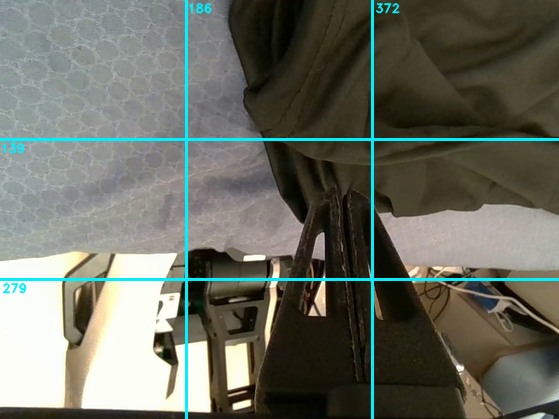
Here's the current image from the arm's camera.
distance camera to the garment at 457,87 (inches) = 7.5
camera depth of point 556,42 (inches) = 8.1
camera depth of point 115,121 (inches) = 5.8
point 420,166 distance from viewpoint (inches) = 8.2
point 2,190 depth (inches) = 6.0
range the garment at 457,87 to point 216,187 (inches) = 5.2
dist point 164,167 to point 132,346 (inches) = 23.9
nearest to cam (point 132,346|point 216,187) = point 216,187
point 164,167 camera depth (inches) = 6.4
